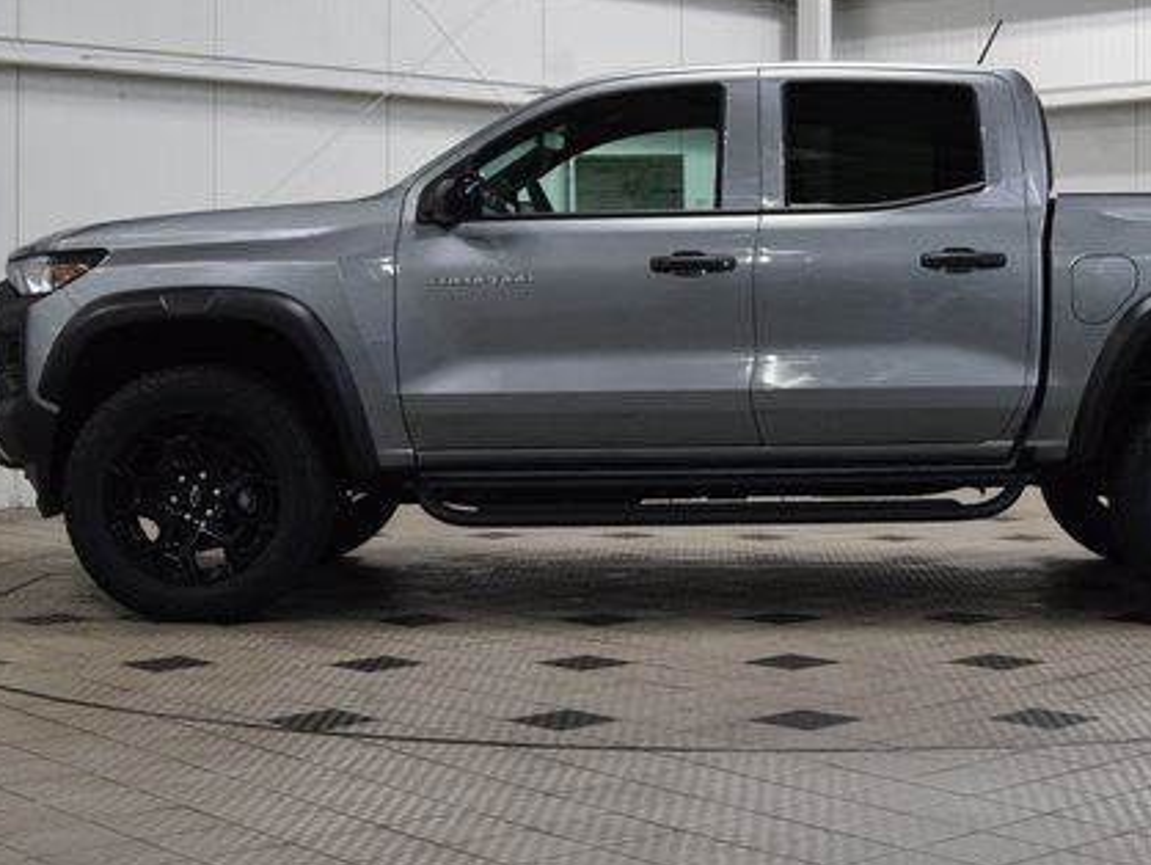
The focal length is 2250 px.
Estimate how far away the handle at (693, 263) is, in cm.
716.5
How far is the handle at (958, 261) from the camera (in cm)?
718.5
